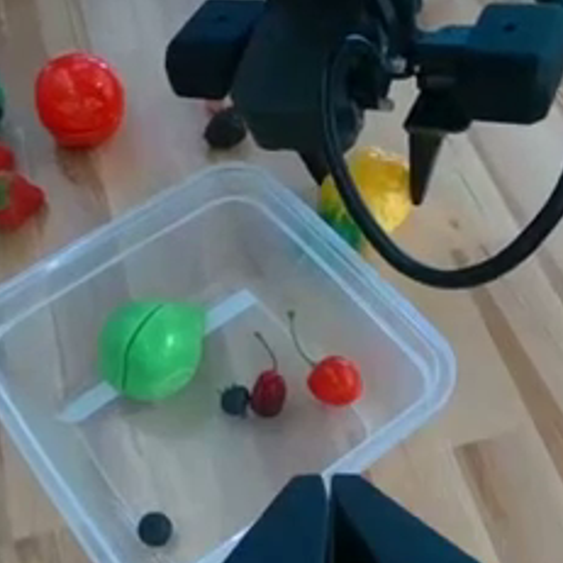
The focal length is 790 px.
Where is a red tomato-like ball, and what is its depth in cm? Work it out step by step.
Position in the image: (79, 88)
Opposite edges: (79, 52), (79, 147)
Span in pixels = 147 - 52 = 95 px
Actual span ≈ 5.6 cm
Depth = focal length × actual span / span in pixels = 790 × 5.6 / 95 = 46.6 cm
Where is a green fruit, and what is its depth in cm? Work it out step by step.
Position in the image: (154, 330)
Opposite edges: (98, 352), (201, 352)
Span in pixels = 201 - 98 = 103 px
Actual span ≈ 4.9 cm
Depth = focal length × actual span / span in pixels = 790 × 4.9 / 103 = 37.6 cm
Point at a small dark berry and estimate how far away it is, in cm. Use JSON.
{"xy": [154, 530], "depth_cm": 36.5}
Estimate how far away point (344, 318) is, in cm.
42.3
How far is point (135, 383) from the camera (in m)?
0.381
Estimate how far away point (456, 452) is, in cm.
38.4
